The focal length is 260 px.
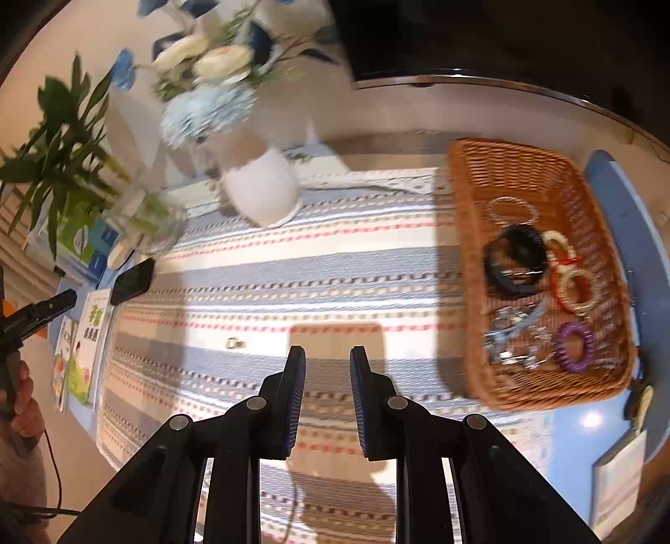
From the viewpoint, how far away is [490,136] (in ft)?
0.925

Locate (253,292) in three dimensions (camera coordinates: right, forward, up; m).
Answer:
(-0.096, 0.317, -0.008)

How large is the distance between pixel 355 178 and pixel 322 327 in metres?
0.210

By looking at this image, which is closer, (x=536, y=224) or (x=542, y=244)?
(x=542, y=244)

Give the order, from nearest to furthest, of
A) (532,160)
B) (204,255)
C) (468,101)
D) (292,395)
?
(292,395) → (532,160) → (468,101) → (204,255)

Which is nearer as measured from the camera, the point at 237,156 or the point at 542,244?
the point at 542,244

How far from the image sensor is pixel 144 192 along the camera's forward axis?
0.343 m

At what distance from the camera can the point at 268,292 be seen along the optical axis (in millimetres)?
311

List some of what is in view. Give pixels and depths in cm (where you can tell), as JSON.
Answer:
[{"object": "brown wicker basket", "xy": [473, 234], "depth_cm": 19.1}, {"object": "purple ring", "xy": [576, 347]}, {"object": "black bracelet", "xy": [514, 262]}, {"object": "thin wire bangle", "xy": [513, 211]}, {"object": "small metal ring", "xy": [235, 344]}]

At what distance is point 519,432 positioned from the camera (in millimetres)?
160

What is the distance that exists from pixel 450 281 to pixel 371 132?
24.5 centimetres

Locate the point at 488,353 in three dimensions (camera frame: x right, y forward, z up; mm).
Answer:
(138, 188, -59)

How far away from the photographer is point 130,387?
318 mm

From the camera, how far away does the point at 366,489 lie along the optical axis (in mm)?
182

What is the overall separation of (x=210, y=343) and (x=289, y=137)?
32.5 cm

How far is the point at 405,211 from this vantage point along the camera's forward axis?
30.1 cm

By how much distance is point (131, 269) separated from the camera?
0.442 m

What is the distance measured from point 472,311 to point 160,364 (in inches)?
15.87
